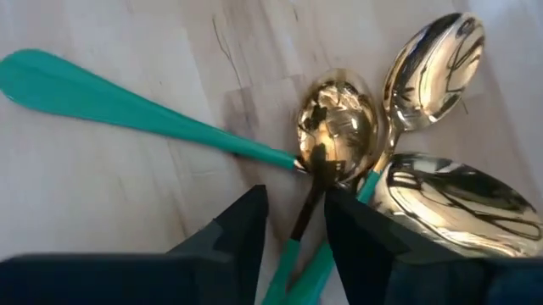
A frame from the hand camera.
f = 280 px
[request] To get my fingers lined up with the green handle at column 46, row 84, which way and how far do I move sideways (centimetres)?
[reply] From here, 9.0 cm left.
